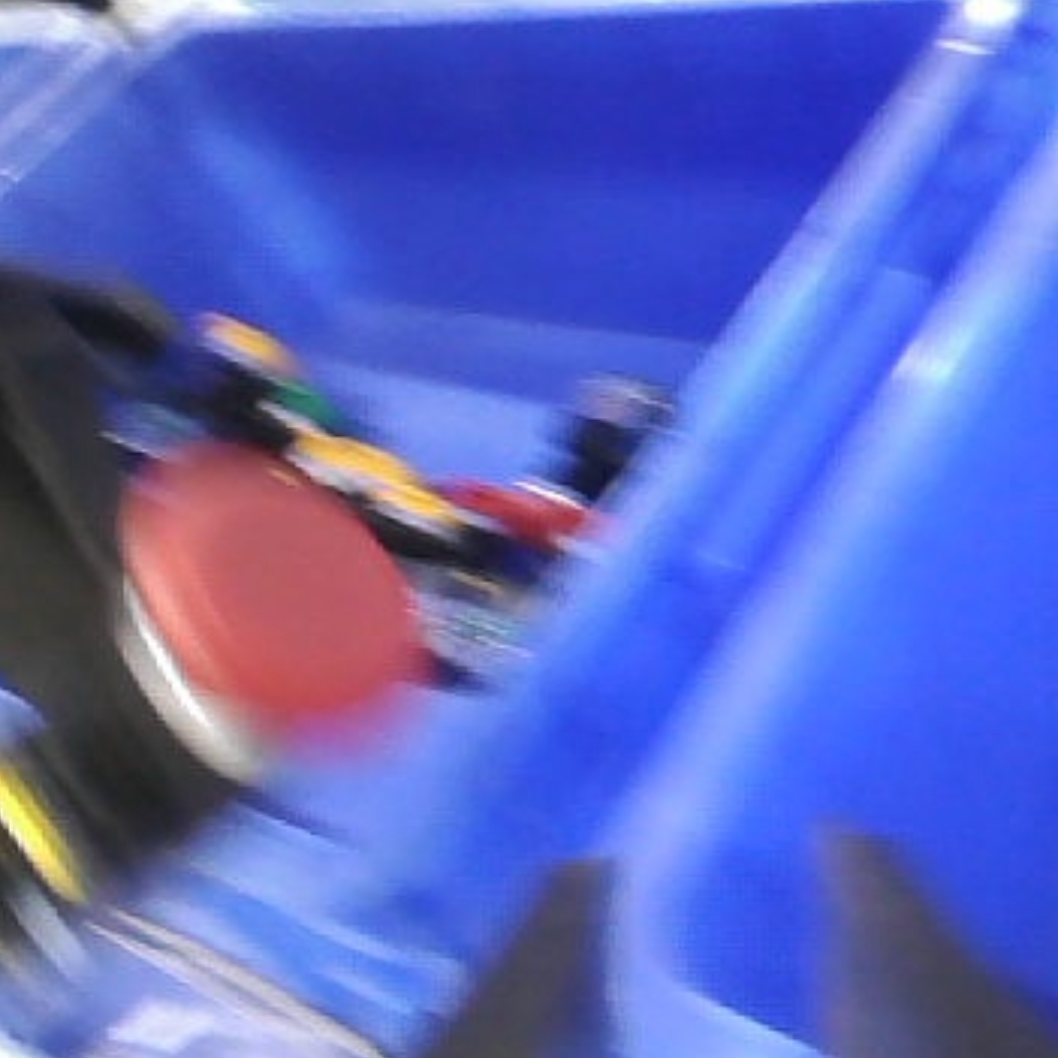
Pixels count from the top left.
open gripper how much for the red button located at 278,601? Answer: I'd say 2.9cm.
